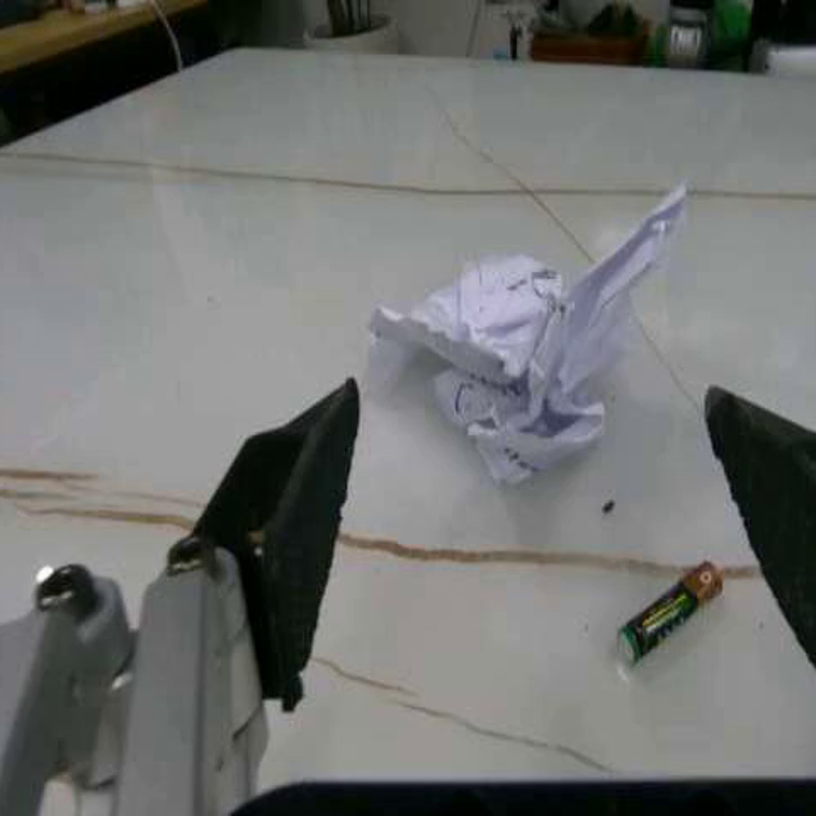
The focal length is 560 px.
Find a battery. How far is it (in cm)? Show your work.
Position in the image: (672, 614)
Edges: (629, 645), (718, 570)
Size in pixels = √((718 − 629)² + (645 − 570)²) = 116 px
Actual size ≈ 4.5 cm
Distance from the camera = focal length × actual size ÷ size in pixels = 560 × 4.5 ÷ 116 = 21.7 cm
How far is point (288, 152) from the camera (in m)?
0.580
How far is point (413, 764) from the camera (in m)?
0.185
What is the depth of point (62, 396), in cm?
34.3
